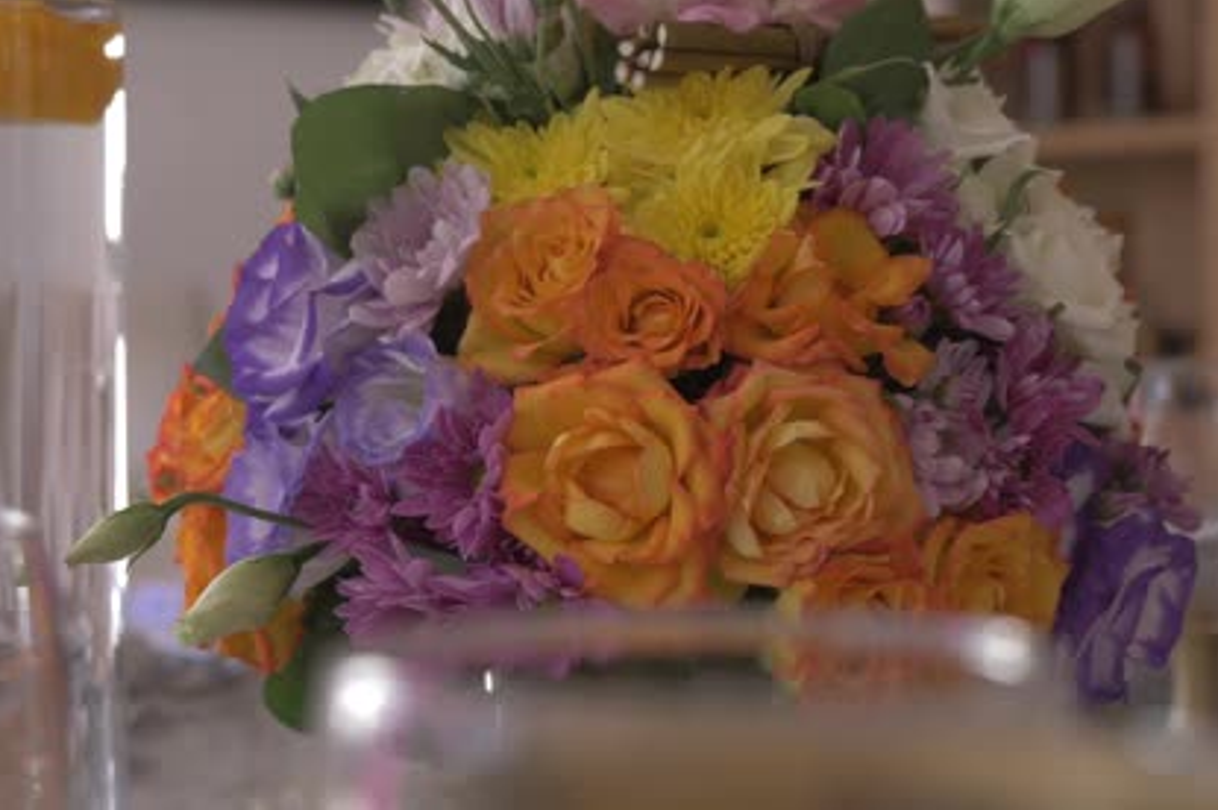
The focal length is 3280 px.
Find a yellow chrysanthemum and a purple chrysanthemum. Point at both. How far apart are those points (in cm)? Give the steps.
Yellow chrysanthemum: at (708, 118), depth ≈ 86.1 cm
Purple chrysanthemum: at (441, 588), depth ≈ 81.5 cm
Gap across the image ≈ 13.7 cm
Depth gap = 86.1 − 81.5 = 4.6 cm
Distance = √(gap across the image² + depth gap²) = √(13.7² + 4.6²) = 14.5 cm
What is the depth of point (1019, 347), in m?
0.85
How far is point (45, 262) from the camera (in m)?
0.93
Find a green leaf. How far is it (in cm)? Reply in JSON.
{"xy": [365, 151], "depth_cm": 86.9}
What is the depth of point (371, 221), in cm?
85.8
